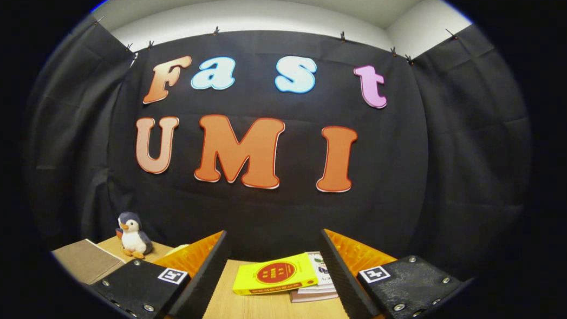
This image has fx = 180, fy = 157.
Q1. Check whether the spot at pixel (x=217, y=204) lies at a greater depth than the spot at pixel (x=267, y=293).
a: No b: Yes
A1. b: Yes

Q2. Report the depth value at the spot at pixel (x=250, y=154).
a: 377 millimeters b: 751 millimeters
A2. b: 751 millimeters

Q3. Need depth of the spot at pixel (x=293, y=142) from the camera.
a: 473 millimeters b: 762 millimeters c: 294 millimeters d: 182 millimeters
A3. b: 762 millimeters

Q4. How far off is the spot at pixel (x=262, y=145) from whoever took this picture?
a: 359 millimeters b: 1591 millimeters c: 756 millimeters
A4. c: 756 millimeters

